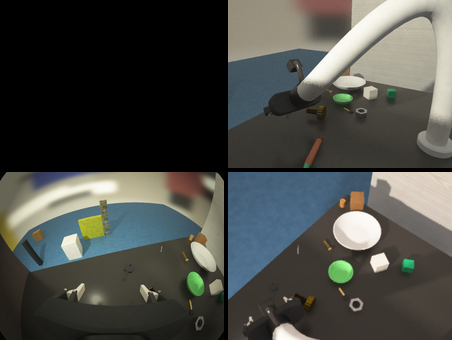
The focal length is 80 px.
- forward TCP travel left to the bolt seen at (186,260): 91 mm
- L/R of the bowl seen at (195,284) w.r.t. gripper: right
- the bolt seen at (186,260) left/right from fingers: right: 268 mm
- the bowl seen at (195,284) distance from viewpoint: 161 mm
